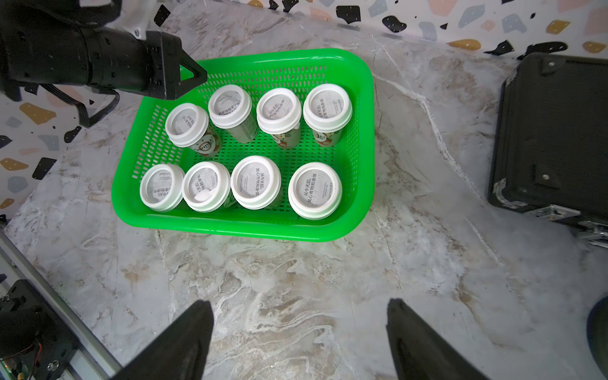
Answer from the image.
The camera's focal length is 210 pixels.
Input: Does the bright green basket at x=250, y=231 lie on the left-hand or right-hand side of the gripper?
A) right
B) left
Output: B
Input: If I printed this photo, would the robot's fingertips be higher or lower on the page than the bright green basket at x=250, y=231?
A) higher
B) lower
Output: B
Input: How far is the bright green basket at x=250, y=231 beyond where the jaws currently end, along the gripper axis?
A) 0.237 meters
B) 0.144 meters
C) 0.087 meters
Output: B
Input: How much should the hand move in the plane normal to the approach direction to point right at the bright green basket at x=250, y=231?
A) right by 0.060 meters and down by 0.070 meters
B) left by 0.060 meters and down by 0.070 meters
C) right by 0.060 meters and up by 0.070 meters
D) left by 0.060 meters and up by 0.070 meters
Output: B
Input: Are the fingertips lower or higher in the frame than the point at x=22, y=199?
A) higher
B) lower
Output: B
